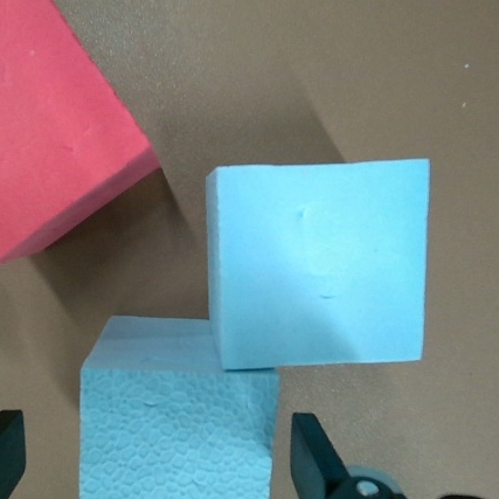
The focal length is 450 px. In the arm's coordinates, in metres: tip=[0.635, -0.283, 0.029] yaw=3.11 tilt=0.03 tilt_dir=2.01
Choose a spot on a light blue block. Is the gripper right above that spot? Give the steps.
Light blue block: at (178, 428)
Where the gripper would land: (157, 437)
Gap right in the picture ≈ 0.007 m
Gap up in the picture ≈ 0.016 m
Picture right, in the arm's axes = (cos(yaw), sin(yaw)) = (cos(3.11), sin(3.11)) = (-1.000, 0.032)
Picture up, in the arm's axes = (-sin(yaw), cos(yaw)) = (-0.032, -1.000)
Move = gap right × picture right + gap up × picture up = 0.007 × (-1.000, 0.032) + 0.016 × (-0.032, -1.000) = (-0.008, -0.016) m
Goal = tip + move = (0.635, -0.283) + (-0.008, -0.016) = (0.627, -0.299) m
Length of the move = √((-0.008)² + (-0.016)²) = 0.018 m
Lined up (within 0.02 m)? 0.018 < 0.02, so yes
